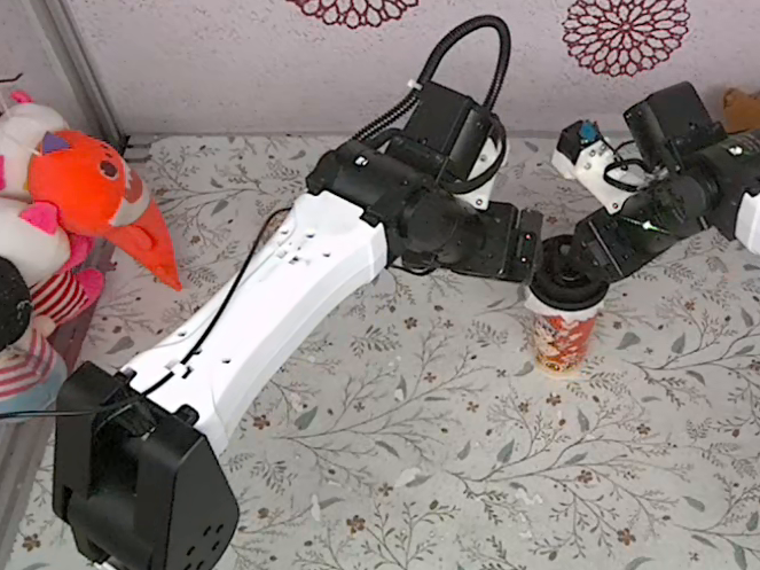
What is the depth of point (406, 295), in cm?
107.0
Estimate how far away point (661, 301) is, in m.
1.07
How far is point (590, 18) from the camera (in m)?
1.14
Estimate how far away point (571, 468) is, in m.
0.93
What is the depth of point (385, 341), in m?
1.02
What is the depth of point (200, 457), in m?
0.46
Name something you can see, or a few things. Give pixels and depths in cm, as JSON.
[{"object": "pink striped pig plush", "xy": [75, 291], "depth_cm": 96.9}]
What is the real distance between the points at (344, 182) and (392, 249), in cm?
5.7
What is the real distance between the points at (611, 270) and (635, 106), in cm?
15.1
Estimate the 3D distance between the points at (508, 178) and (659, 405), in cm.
38.6
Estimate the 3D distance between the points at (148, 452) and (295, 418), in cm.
52.2
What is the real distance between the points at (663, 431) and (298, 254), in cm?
56.2
